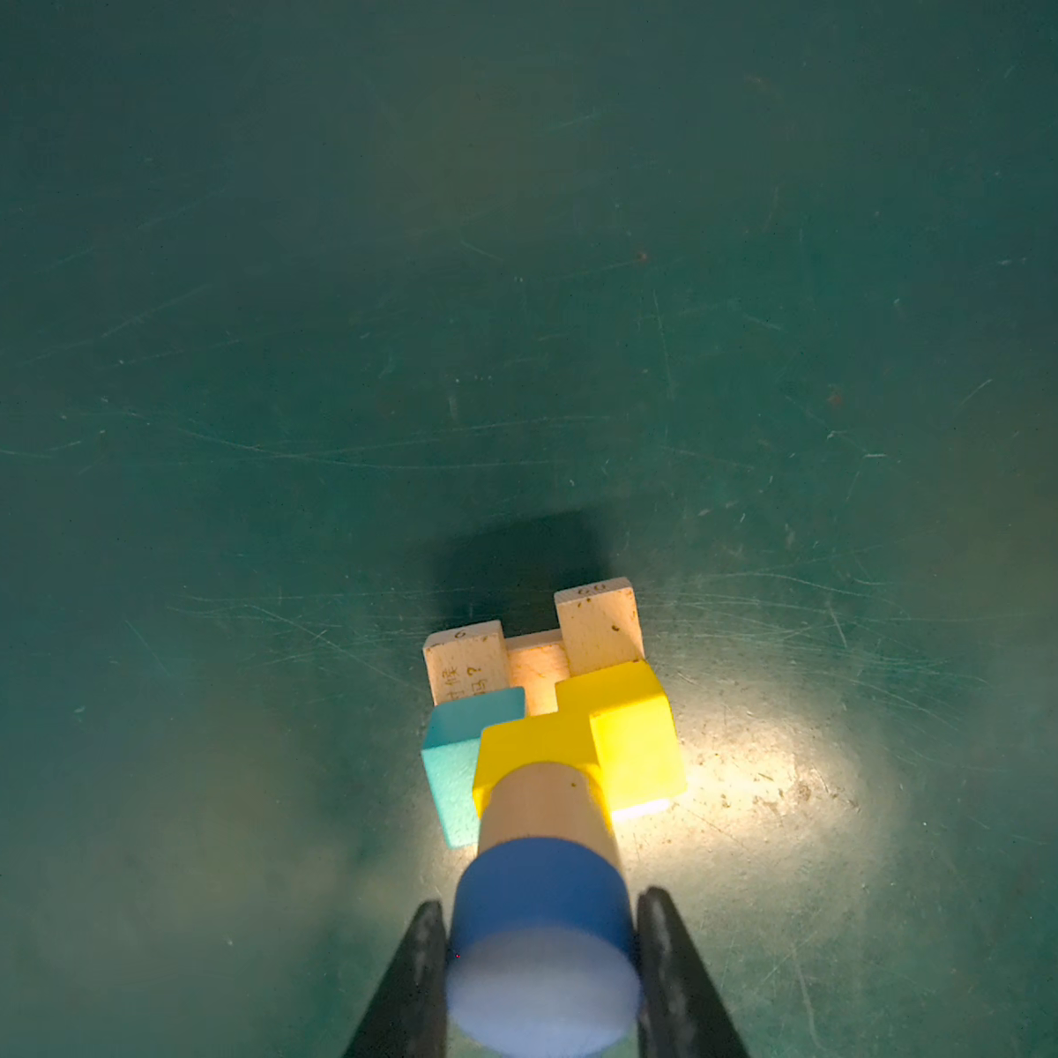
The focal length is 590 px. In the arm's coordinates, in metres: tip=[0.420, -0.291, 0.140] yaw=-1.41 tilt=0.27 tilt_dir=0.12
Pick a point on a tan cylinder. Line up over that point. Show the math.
Tan cylinder: pixel (536, 809)
Where the gripper would land: (526, 882)
Offset right in the image ~ 0.002 m
Offset up in the image ~ -0.001 m
Image right, in the arm's axes = (cos(yaw), sin(yaw)) = (cos(-1.41), sin(-1.41)) = (0.160, -0.987)
Image up, in the arm's axes = (-sin(yaw), cos(yaw)) = (0.987, 0.160)
Move = offset right * image right + offset up * image up = 0.002 * (0.160, -0.987) + (-0.001) * (0.987, 0.160) = (-0.001, -0.002) m
Goal = tip + move = (0.420, -0.291) + (-0.001, -0.002) = (0.419, -0.293) m
Length of the move = sqrt((-0.001)**2 + (-0.002)**2) = 0.002 m
Already lined up (within 0.02 m)? 0.002 < 0.02, so yes
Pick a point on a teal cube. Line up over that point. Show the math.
Teal cube: pixel (459, 718)
Where the gripper would land: (526, 882)
Offset right in the image ~ -0.020 m
Offset up in the image ~ -0.004 m
Image right, in the arm's axes = (cos(yaw), sin(yaw)) = (cos(-1.41), sin(-1.41)) = (0.160, -0.987)
Image up, in the arm's axes = (-sin(yaw), cos(yaw)) = (0.987, 0.160)
Move = offset right * image right + offset up * image up = -0.020 * (0.160, -0.987) + (-0.004) * (0.987, 0.160) = (-0.007, 0.019) m
Goal = tip + move = (0.420, -0.291) + (-0.007, 0.019) = (0.413, -0.272) m
Length of the move = sqrt((-0.007)**2 + 0.019**2) = 0.02025 m
Already lined up (within 0.02 m)? 0.02025 >= 0.02, so no
